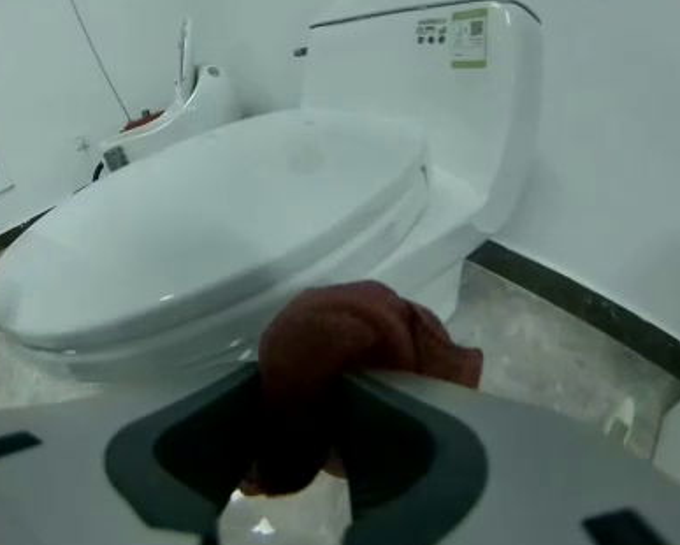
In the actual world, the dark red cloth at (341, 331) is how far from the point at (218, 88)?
112.9 centimetres
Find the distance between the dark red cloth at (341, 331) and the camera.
10.5 centimetres
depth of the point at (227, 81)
83.5 centimetres
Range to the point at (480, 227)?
31.0 centimetres
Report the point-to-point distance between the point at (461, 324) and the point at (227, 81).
118.6 centimetres
